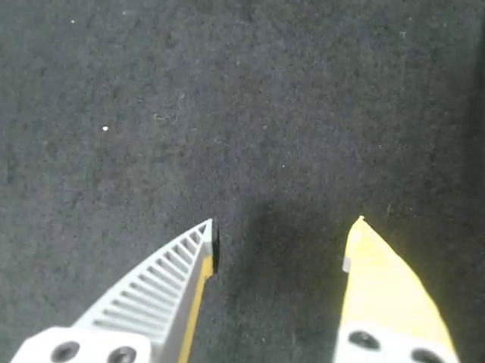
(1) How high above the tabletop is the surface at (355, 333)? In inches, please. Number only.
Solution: 2.7
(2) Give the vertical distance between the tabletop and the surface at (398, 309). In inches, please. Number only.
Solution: 2.4
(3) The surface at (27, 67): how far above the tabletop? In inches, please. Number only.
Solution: 0.0
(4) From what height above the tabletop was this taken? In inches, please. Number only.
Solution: 5.8
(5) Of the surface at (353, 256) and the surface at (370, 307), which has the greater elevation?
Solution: surface at (370, 307)
